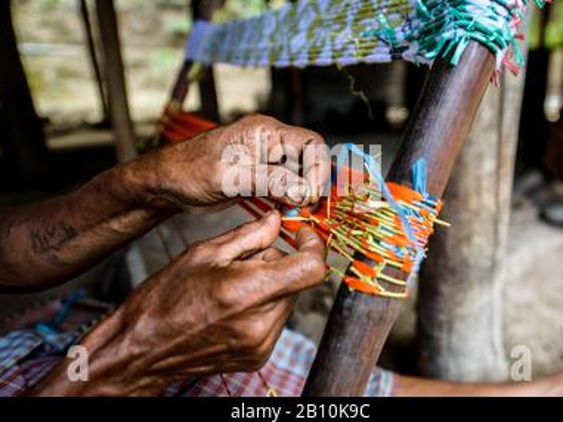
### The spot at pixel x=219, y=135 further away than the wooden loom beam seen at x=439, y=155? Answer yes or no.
yes

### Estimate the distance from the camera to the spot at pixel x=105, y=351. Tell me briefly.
That's 20.4 inches.

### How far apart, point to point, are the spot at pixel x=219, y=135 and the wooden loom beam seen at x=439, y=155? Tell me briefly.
Roughly 9.5 inches.

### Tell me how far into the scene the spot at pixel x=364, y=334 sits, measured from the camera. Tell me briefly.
That's 20.4 inches.

